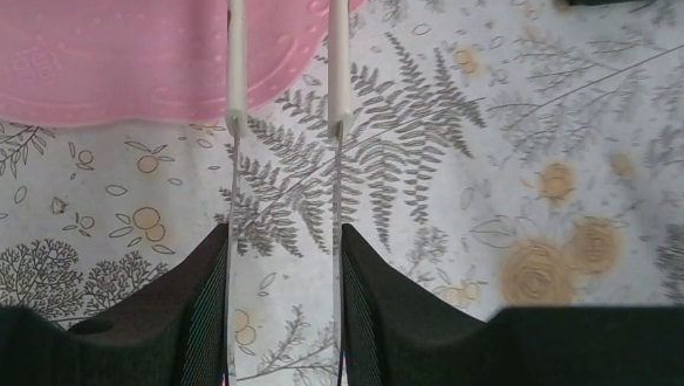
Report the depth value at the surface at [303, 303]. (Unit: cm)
roughly 23.1 centimeters

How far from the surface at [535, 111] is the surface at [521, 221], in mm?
roughly 62 millimeters

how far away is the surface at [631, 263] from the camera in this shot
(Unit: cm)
roughly 28.8 centimeters

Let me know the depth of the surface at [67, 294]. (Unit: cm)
roughly 20.1 centimeters

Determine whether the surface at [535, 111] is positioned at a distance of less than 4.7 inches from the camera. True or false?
false

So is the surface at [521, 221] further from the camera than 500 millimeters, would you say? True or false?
false

